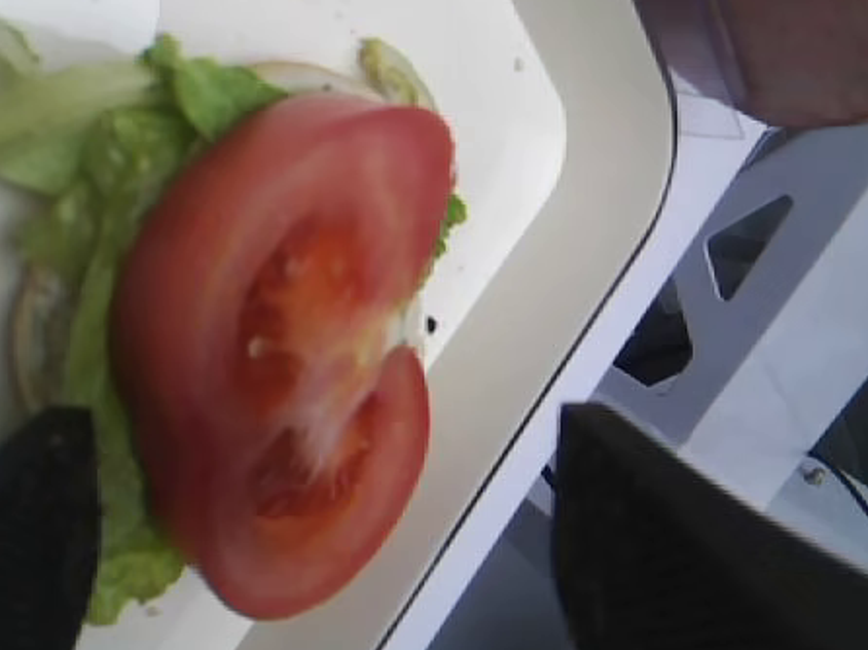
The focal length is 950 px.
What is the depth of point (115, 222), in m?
0.134
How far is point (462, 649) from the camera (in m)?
0.409
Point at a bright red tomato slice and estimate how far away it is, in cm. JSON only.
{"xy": [269, 273], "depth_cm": 13.8}
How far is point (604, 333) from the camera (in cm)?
27.9
